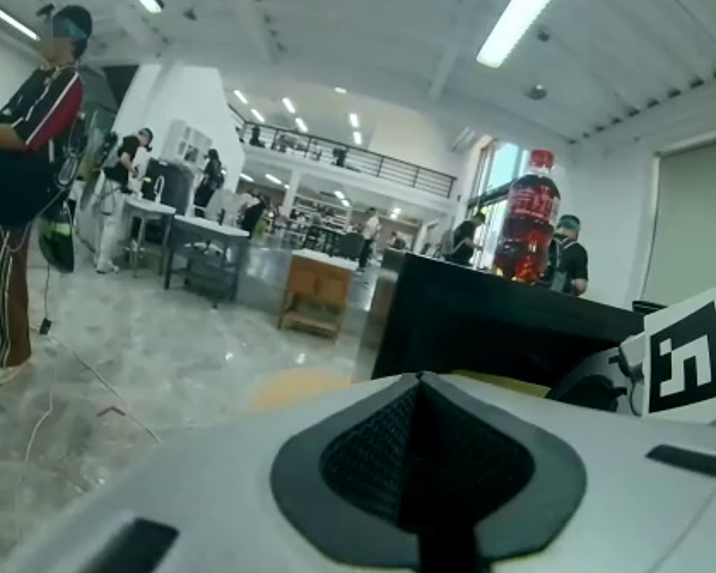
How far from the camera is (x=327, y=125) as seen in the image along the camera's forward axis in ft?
12.044

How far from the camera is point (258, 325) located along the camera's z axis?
7.686 feet

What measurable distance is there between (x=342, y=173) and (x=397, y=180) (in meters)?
0.866

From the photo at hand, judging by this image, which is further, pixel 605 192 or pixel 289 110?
pixel 289 110

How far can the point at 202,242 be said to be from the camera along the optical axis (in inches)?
100.09

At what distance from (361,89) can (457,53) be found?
43.93 inches

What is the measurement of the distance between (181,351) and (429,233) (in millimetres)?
3551

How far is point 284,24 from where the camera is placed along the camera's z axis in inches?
66.89

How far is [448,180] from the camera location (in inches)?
141.16

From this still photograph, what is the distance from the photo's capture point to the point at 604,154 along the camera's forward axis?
1.634 metres

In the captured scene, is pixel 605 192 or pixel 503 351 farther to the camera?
pixel 605 192

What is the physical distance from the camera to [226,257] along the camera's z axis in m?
2.524

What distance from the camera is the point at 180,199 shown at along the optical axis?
2.914 metres

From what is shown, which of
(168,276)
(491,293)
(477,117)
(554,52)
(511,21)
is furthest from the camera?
(168,276)

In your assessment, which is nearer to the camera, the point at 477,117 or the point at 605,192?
the point at 605,192

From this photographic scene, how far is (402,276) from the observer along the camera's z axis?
0.172 m

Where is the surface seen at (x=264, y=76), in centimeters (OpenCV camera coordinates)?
(-113.6, -222.6, 225.6)

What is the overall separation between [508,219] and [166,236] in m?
3.205

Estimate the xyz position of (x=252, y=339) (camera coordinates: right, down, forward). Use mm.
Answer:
(-851, 433, 2078)

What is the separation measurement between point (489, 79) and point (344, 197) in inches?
107.53

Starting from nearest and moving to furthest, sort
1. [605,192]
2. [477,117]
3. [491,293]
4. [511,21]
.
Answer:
[491,293] < [511,21] < [605,192] < [477,117]

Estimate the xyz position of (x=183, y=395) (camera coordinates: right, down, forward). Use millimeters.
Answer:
(-930, 594, 1267)

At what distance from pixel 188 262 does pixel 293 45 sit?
2518 mm
